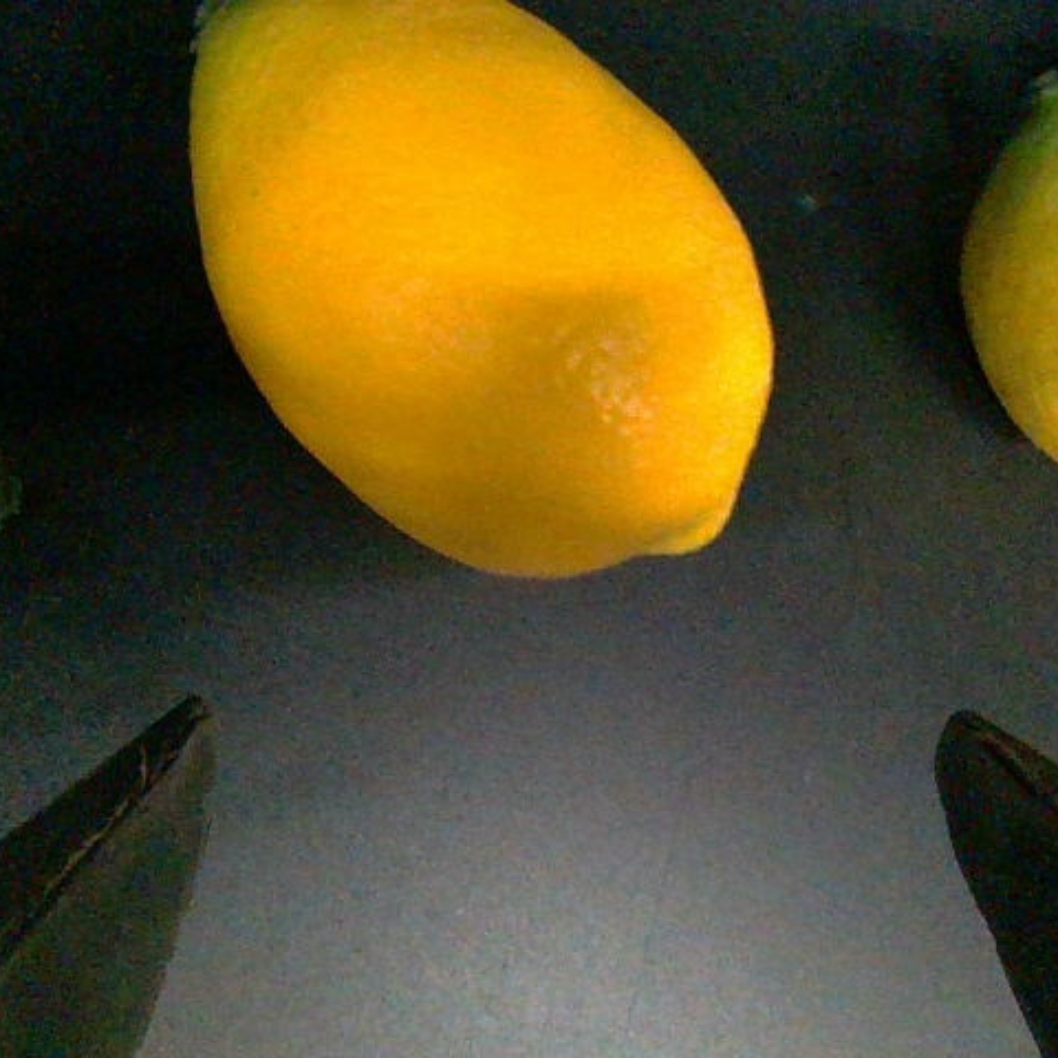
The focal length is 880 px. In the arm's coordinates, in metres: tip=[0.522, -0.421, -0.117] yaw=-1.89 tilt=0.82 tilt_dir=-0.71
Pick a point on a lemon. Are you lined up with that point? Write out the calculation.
Lemon: at (486, 281)
Spot straight below the gripper: (420, 732)
Error right in the image ≈ -0.017 m (measured in the arm's xy plane; from this camera angle, the point appears right of the landing spot)
Error up in the image ≈ 0.047 m
Image right, in the arm's axes = (cos(yaw), sin(yaw)) = (cos(-1.89), sin(-1.89)) = (-0.314, -0.949)
Image up, in the arm's axes = (-sin(yaw), cos(yaw)) = (0.949, -0.314)
Move = error right × image right + error up × image up = -0.017 × (-0.314, -0.949) + 0.047 × (0.949, -0.314) = (0.050, 0.001) m
Goal = tip + move = (0.522, -0.421) + (0.050, 0.001) = (0.572, -0.420) m
Distance to move = √(0.050² + 0.001²) = 0.050 m
Lined up (within 0.02 m)? 0.050 ≥ 0.02, so no
